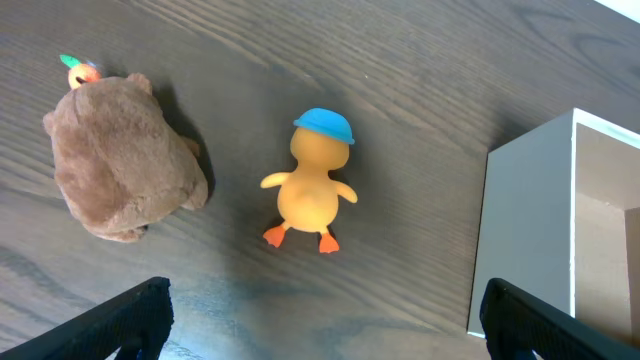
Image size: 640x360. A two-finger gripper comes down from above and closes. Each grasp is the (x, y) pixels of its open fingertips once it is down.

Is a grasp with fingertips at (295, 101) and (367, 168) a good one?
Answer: Yes

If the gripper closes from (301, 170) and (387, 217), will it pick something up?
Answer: No

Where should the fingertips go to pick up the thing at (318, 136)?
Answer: [[268, 162], [359, 204]]

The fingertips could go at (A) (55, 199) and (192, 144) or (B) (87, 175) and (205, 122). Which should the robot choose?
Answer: A

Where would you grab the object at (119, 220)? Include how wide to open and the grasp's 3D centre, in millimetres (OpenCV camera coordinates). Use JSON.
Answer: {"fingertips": [[44, 181], [181, 118]], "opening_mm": 90, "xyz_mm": [-136, -22, 214]}

